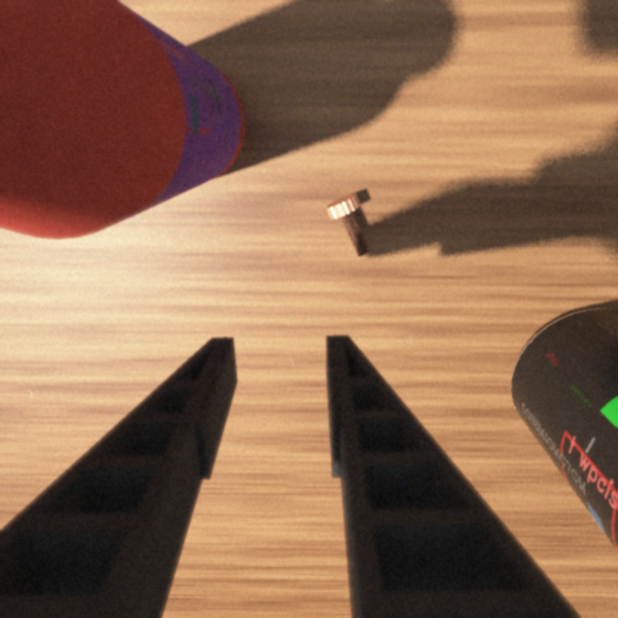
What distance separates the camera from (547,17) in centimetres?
18.2

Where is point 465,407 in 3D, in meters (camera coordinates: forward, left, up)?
(0.245, -0.082, -0.052)

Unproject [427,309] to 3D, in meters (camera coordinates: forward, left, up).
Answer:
(0.226, -0.057, 0.000)

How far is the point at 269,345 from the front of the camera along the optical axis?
0.767ft

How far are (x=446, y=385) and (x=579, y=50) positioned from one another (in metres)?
0.157

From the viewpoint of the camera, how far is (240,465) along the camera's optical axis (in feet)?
0.852

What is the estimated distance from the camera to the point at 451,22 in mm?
183

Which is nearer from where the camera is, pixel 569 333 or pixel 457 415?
pixel 569 333

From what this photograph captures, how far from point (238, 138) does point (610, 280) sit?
0.595 feet

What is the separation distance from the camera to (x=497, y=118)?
0.641 feet

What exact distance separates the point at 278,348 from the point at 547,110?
6.23 inches

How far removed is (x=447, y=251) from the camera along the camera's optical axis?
0.216 m

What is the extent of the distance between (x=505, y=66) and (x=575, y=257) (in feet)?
0.296

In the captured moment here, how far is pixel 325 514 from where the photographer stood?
272mm

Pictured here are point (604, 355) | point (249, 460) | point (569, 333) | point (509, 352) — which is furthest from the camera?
point (249, 460)

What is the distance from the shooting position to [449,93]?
19.2 cm

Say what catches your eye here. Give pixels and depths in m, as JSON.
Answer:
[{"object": "bolt", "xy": [349, 221], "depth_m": 0.202}, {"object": "bottle", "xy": [103, 117], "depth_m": 0.077}]

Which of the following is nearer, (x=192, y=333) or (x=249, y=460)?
(x=192, y=333)
